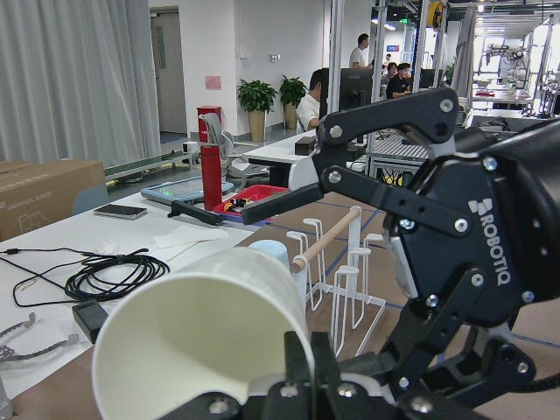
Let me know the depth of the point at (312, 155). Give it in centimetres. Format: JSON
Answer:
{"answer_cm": 17.4}
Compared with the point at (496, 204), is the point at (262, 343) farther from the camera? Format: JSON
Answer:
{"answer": true}
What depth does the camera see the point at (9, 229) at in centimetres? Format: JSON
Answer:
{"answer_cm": 248.6}
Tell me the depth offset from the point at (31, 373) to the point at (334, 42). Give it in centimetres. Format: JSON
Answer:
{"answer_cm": 62.2}
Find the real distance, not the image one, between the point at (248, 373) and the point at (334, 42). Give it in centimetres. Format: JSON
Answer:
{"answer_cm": 125.8}
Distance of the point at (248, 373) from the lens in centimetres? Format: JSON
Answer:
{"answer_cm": 19.9}
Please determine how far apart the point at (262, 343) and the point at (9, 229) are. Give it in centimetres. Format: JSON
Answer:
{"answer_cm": 282.7}
